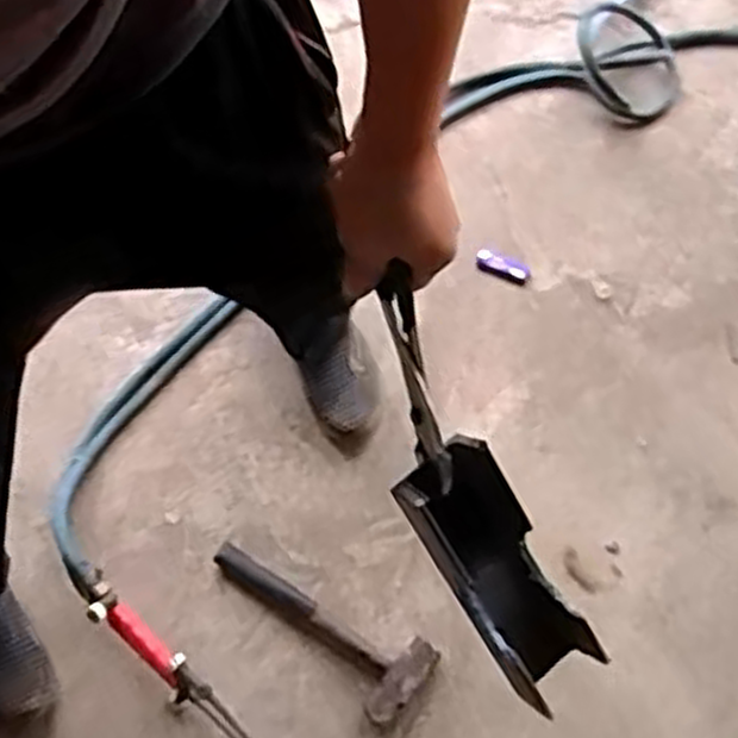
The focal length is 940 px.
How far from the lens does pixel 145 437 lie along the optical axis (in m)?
1.35

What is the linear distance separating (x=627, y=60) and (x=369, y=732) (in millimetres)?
1086

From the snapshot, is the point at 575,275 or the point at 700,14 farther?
the point at 700,14

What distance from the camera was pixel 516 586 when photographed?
0.67 meters

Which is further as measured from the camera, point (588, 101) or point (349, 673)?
point (588, 101)

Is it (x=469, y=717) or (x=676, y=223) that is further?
(x=676, y=223)

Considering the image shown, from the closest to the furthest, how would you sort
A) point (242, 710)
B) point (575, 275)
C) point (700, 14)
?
1. point (242, 710)
2. point (575, 275)
3. point (700, 14)

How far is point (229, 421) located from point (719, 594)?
2.319 feet

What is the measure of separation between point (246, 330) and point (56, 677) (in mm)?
511

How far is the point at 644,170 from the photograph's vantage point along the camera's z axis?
4.806 ft

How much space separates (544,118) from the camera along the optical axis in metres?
1.52

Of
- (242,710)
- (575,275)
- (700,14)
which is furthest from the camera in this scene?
(700,14)

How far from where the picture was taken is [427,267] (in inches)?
23.49

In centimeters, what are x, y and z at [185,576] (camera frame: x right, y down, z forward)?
(-23.9, 27.0, 126.8)

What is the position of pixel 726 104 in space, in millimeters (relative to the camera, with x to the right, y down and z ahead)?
(596, -441, 1524)

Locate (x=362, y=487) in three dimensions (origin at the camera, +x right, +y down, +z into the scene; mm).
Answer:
(-8, 160, 1302)

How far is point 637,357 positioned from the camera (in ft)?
4.50

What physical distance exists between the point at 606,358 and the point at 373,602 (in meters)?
0.48

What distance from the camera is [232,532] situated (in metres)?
1.28

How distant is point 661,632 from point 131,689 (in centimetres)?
68.2

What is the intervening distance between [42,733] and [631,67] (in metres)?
1.27

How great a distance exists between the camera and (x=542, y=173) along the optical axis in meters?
1.50

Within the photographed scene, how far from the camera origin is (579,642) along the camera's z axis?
687 millimetres
